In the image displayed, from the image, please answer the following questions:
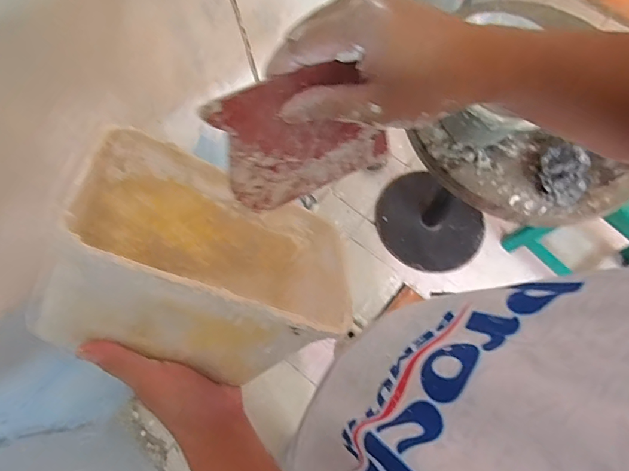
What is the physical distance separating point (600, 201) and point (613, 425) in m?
0.870

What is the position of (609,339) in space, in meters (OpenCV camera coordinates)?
(0.152, 0.054, 0.216)

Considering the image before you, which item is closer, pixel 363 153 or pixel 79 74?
pixel 363 153

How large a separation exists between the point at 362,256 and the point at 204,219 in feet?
4.142

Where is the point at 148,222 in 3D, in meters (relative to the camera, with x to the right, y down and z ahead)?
(-0.134, -0.011, 0.340)

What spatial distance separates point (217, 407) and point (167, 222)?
0.157 meters

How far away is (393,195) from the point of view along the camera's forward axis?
5.252 ft

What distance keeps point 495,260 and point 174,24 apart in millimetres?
1420

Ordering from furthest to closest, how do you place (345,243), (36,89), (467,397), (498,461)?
(345,243), (36,89), (467,397), (498,461)

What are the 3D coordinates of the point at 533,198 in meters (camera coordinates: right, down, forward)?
(0.451, -0.077, 0.867)

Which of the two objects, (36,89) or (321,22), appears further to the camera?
(36,89)

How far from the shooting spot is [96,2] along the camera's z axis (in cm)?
45.2

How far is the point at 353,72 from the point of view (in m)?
0.253

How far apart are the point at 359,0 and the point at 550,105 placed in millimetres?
174

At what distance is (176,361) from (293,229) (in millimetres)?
139

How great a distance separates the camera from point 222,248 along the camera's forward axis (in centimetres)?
36.4

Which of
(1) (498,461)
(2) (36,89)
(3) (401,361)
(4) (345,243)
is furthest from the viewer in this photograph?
(4) (345,243)

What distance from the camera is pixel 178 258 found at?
1.227 ft

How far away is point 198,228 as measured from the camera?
0.345 meters

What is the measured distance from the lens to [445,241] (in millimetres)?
1645

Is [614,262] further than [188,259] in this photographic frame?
Yes

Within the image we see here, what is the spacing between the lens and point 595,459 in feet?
0.575

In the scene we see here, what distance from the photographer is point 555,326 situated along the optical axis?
258 mm
